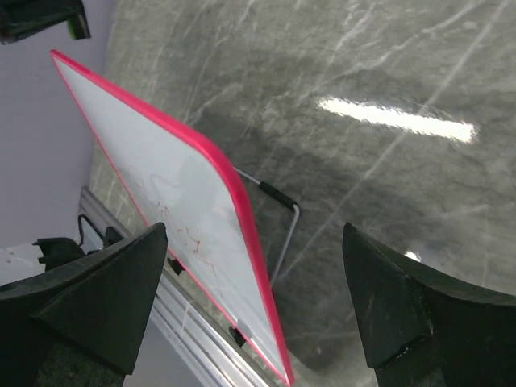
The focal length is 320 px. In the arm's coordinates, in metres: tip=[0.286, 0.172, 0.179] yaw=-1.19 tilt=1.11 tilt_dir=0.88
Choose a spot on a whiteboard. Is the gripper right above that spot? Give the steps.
Whiteboard: pixel (180, 181)
Spot straight below the gripper: (253, 231)
Error right in the picture ≈ -0.065 m
Error up in the picture ≈ 0.027 m
Picture right, in the arm's axes = (cos(yaw), sin(yaw)) = (cos(-1.19), sin(-1.19)) = (0.372, -0.928)
Picture up, in the arm's axes = (-sin(yaw), cos(yaw)) = (0.928, 0.372)
Move = error right × picture right + error up × picture up = -0.065 × (0.372, -0.928) + 0.027 × (0.928, 0.372) = (0.001, 0.070) m
Goal = tip + move = (0.286, 0.172) + (0.001, 0.070) = (0.287, 0.242) m
Length of the move = √(0.001² + 0.070²) = 0.070 m
Lined up (within 0.02 m)? 0.070 ≥ 0.02, so no
